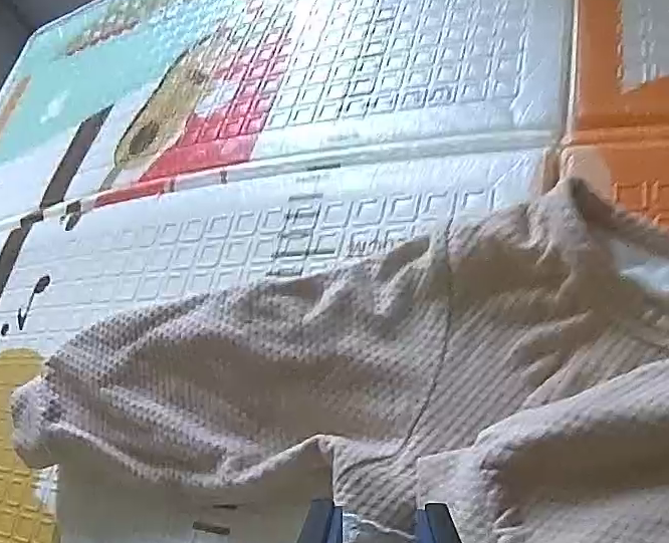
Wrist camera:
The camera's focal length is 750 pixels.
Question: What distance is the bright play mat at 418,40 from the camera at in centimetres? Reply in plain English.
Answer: Close to 41.9 centimeters.

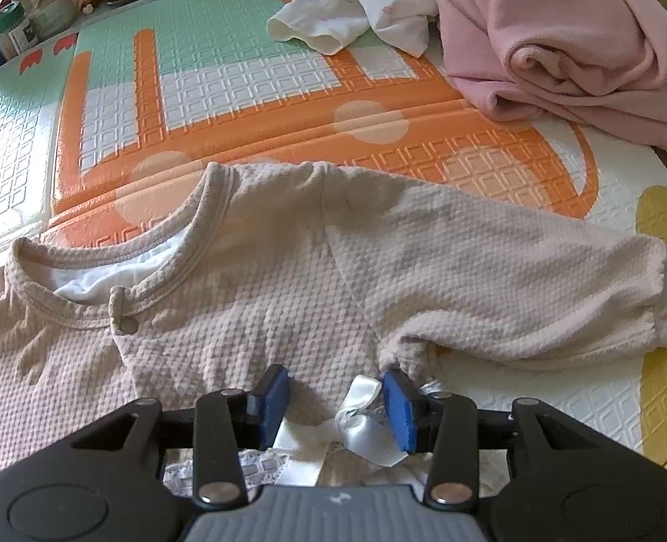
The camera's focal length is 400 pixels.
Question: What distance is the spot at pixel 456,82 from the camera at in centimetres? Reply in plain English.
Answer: Close to 26.3 centimeters.

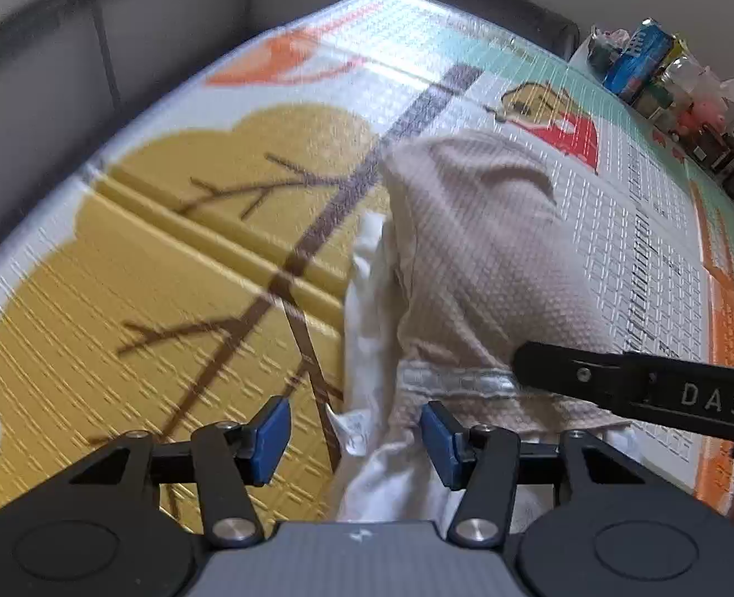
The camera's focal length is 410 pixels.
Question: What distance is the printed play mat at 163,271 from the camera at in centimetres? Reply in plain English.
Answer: Close to 24.6 centimeters.

